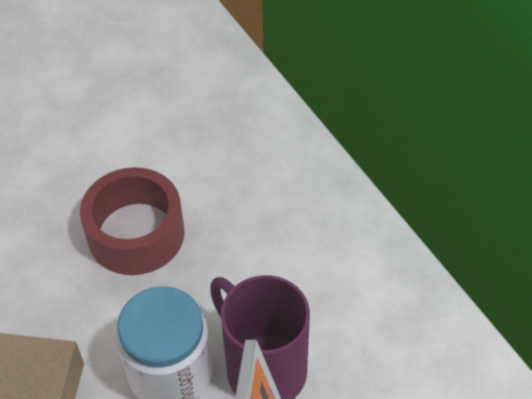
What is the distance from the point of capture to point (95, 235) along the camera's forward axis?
92.4cm

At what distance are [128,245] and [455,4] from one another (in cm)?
50.4

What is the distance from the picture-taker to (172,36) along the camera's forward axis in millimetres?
1151

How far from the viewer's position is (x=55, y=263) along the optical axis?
962 millimetres

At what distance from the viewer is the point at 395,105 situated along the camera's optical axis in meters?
1.388

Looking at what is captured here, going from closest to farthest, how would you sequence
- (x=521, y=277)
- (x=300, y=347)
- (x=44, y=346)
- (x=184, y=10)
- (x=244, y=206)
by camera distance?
1. (x=300, y=347)
2. (x=44, y=346)
3. (x=244, y=206)
4. (x=184, y=10)
5. (x=521, y=277)

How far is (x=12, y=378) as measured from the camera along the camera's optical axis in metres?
0.838

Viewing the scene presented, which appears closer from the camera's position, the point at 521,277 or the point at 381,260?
the point at 381,260

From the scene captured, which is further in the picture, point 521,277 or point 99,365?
point 521,277

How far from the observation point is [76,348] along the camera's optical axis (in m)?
0.862

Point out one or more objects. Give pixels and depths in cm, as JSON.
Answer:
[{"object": "mug", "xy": [267, 322], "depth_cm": 88.6}, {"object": "jar", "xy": [165, 345], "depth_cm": 79.7}]

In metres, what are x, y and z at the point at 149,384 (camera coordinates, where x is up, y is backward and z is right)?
(-0.159, -0.822, -0.101)

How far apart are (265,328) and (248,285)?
85 mm

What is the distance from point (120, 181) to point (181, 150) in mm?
101

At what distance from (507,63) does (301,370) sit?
471 millimetres

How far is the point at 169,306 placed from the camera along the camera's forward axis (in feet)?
2.686

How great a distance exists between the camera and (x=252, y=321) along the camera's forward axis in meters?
0.878

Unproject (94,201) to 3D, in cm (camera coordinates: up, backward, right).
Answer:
(-0.2, -95.1, -17.1)
